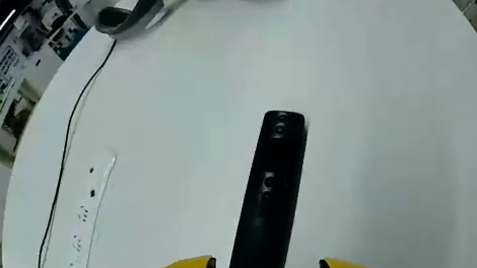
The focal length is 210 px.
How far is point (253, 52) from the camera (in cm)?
24.8
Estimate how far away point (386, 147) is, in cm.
17.7
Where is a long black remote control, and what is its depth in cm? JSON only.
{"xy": [260, 252], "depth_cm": 14.3}
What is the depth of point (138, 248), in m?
0.17
